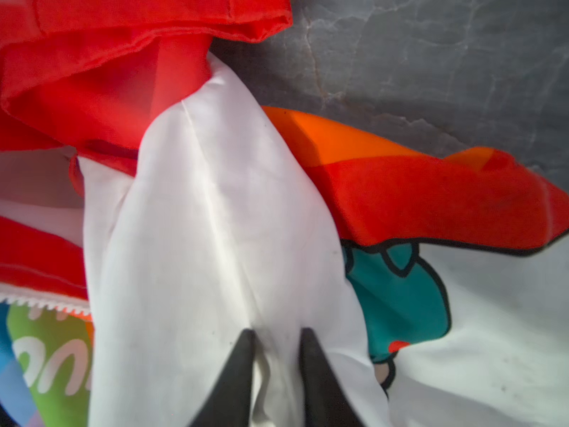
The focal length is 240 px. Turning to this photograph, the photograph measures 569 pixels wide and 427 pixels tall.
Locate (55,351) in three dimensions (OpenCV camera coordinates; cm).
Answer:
(-13.5, 7.6, 13.8)

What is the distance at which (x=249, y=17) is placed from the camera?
3.64 inches

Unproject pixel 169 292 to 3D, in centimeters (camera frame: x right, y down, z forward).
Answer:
(-4.5, 2.9, 9.3)

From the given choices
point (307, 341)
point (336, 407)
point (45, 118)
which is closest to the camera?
point (336, 407)

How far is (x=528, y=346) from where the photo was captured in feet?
0.35

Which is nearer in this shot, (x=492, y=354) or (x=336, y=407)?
(x=336, y=407)

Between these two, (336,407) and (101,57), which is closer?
(336,407)

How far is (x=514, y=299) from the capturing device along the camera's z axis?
10.4 centimetres

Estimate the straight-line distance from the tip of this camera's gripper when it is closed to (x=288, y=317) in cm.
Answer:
2.0

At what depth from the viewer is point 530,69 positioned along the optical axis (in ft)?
0.33

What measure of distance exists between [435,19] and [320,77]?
0.05m

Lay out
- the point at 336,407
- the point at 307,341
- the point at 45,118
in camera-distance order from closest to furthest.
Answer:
the point at 336,407, the point at 307,341, the point at 45,118

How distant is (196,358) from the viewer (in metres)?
0.09

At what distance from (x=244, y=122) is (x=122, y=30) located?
0.06 m

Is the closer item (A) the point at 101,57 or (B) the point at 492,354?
(A) the point at 101,57

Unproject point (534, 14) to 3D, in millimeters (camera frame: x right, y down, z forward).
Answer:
(101, -76, 98)

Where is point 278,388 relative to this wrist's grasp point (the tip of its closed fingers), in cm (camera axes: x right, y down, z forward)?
(0.2, 0.4, -1.9)

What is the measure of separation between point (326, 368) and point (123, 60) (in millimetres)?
135

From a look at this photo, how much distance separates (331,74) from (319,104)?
0.01m

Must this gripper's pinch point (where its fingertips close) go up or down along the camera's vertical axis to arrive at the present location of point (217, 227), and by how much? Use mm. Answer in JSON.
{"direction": "up", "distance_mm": 43}

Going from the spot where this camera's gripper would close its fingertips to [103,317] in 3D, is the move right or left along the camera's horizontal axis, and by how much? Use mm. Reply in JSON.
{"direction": "left", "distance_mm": 66}

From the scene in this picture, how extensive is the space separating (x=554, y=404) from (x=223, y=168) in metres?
0.17

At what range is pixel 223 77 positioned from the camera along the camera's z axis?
103 mm

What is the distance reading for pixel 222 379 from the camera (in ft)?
0.22

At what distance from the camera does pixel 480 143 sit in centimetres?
11.0

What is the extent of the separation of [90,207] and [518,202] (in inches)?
7.02

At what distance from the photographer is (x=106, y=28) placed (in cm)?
8.8
